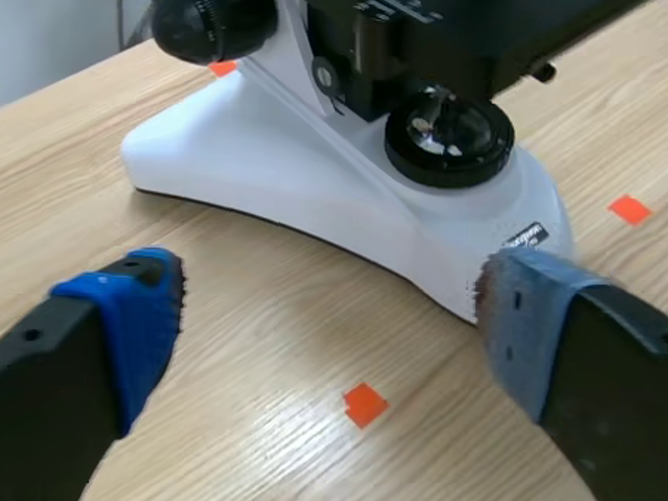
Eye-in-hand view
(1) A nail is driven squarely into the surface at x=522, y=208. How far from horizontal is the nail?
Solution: 63°.
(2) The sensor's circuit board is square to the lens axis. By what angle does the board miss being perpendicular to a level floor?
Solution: 51°.
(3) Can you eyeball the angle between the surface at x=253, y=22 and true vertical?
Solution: 3°.
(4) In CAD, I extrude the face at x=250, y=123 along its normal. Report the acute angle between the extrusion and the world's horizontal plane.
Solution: 74°.
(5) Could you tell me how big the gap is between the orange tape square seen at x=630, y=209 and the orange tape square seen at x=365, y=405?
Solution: 19.4cm.
